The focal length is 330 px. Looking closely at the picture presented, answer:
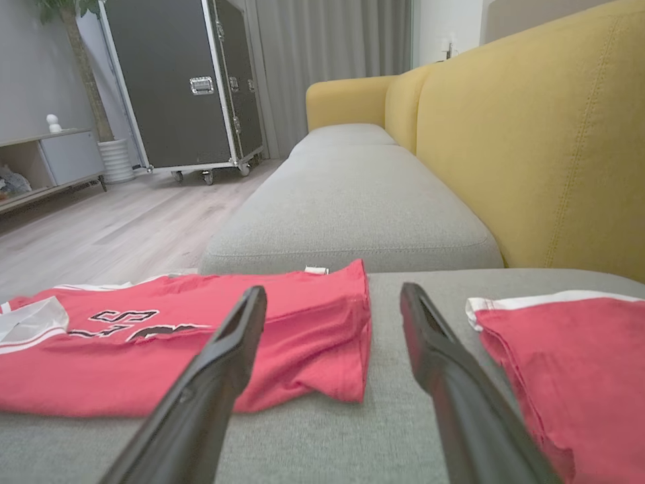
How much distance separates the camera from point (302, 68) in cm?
331.7

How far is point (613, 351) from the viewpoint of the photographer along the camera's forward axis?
7.85 inches

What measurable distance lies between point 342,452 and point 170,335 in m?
0.179

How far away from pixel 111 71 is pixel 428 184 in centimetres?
373.6

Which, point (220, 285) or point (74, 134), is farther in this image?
point (74, 134)

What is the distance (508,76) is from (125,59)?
8.502 ft

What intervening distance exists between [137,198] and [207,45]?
116.2cm

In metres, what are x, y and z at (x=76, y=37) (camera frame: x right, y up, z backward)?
(-1.950, 1.620, -2.704)

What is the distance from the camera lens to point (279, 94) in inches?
134.45

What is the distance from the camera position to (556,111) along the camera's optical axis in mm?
470

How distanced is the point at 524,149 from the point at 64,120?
346.0 centimetres

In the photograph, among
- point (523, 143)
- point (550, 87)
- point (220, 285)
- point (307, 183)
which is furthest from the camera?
point (307, 183)

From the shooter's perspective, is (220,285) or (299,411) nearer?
(299,411)

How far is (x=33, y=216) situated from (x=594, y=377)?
2.994m

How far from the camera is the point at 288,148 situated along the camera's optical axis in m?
3.593

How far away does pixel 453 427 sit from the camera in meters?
0.065

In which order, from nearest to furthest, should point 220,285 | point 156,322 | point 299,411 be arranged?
point 299,411 < point 156,322 < point 220,285

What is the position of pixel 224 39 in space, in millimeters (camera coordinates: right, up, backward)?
(-693, 1431, -2457)

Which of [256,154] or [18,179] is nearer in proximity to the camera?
[18,179]

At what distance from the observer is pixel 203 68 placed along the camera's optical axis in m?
2.337

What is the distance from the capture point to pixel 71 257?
1526 millimetres

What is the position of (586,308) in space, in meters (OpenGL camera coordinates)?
(0.196, -0.049, -0.235)

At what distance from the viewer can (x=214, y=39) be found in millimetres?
2294
